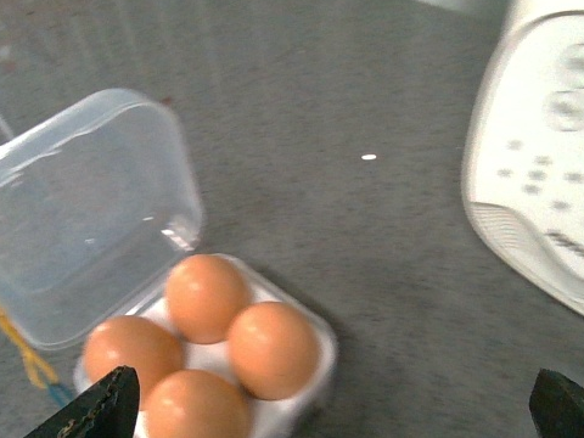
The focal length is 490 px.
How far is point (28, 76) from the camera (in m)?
0.51
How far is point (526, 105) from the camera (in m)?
0.20
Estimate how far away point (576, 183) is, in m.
0.20
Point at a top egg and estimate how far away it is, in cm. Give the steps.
Pixel: (207, 292)
Endpoints: (179, 330), (229, 261)
Size in pixels = √((229 - 179)² + (330 - 261)²) = 85 px
True size ≈ 4.2 cm
Depth = focal length · true size / size in pixels = 490 · 4.2 / 85 = 24.2 cm
